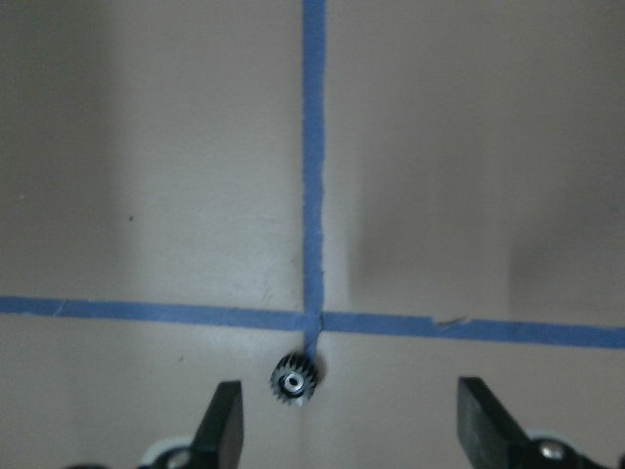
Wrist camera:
the gear horizontal offset from tool tip (millimeters; positive means right):
-22
